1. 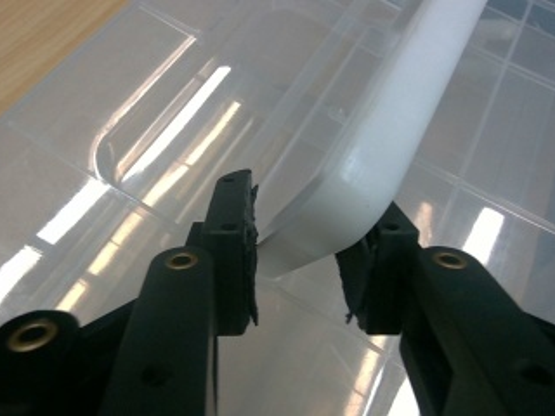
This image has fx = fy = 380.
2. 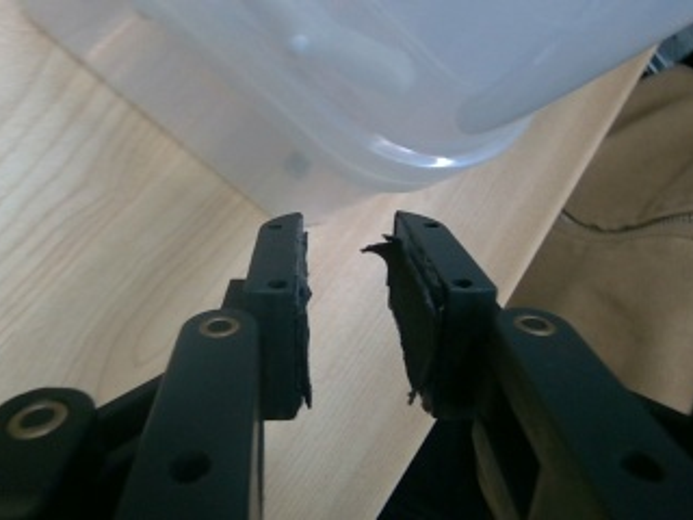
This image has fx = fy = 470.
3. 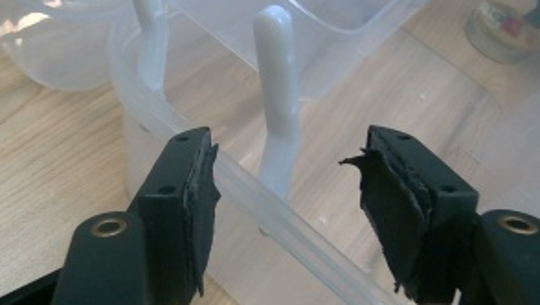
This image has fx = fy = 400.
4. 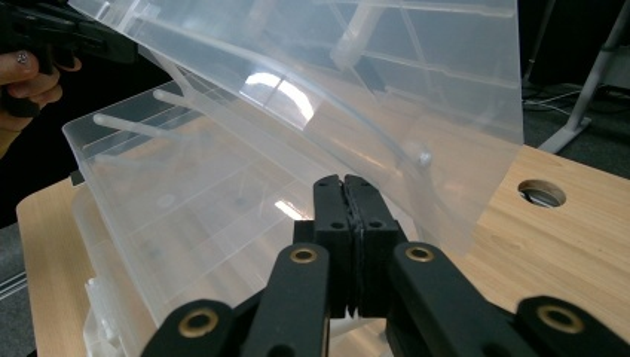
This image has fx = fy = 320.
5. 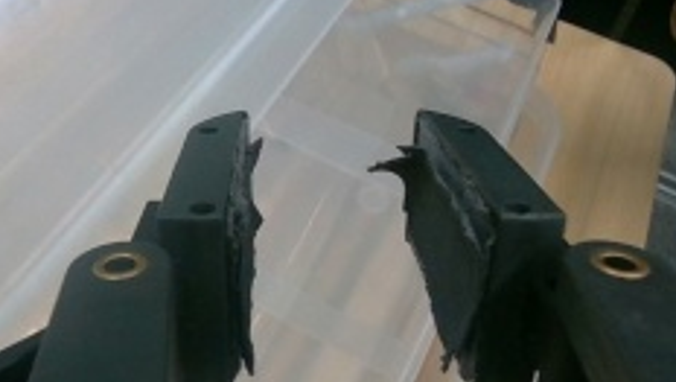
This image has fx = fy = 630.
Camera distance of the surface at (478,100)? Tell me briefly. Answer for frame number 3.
About 14.3 in.

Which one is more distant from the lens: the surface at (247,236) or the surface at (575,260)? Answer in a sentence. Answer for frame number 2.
The more distant is the surface at (575,260).

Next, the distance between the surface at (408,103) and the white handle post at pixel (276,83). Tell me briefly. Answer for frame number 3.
Straight line: 9.7 in.

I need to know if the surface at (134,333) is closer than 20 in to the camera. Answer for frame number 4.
yep

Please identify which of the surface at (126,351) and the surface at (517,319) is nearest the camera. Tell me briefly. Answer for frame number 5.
Going with the surface at (126,351).

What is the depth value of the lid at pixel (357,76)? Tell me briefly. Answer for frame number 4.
3.8 in.

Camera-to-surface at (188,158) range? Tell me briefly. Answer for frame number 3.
3.6 in or so.

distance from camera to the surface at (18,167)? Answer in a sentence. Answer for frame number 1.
The depth is 11.5 in.

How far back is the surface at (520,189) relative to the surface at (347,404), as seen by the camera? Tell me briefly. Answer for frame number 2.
Close to 1.9 in.

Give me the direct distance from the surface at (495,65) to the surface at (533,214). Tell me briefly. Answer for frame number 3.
About 10.2 in.

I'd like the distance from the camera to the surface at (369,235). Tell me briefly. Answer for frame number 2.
9.1 in, roughly.

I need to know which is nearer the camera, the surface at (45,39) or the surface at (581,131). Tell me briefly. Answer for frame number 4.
Looks like the surface at (45,39).

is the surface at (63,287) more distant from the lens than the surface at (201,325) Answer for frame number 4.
yep

